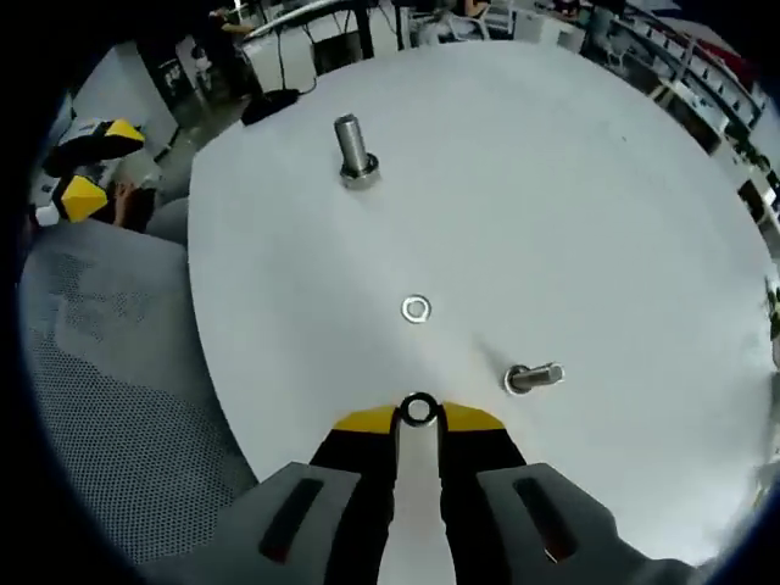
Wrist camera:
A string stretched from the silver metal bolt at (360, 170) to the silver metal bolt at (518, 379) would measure 196 millimeters.
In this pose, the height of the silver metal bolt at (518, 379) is 61 millimeters.
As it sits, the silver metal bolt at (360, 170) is 66 millimeters tall.
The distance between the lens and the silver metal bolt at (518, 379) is 129 millimeters.
